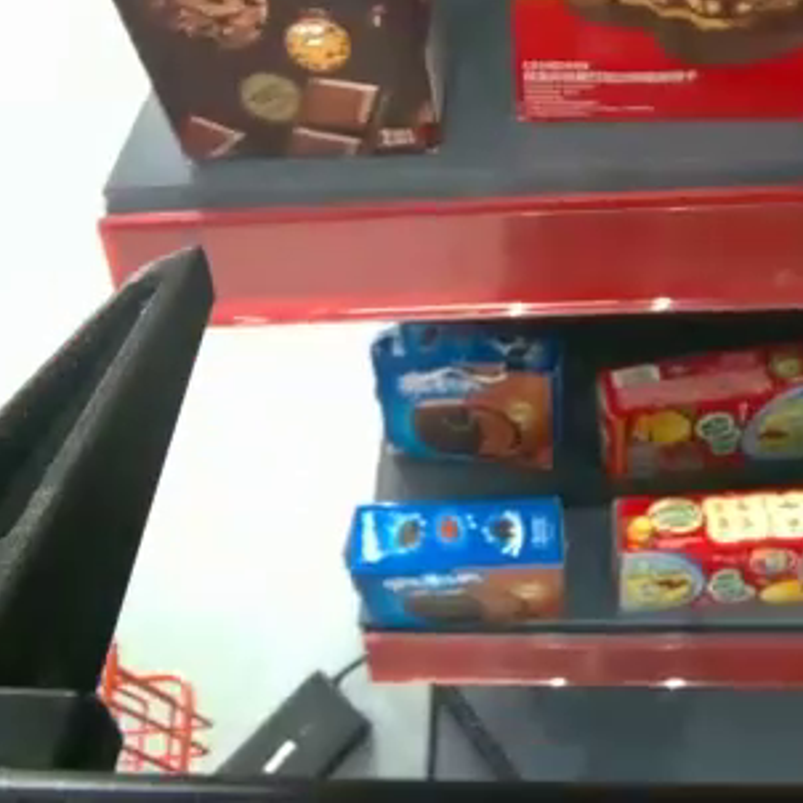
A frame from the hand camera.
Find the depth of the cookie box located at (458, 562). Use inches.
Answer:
20.2 inches
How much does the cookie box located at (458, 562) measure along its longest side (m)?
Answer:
0.125 metres
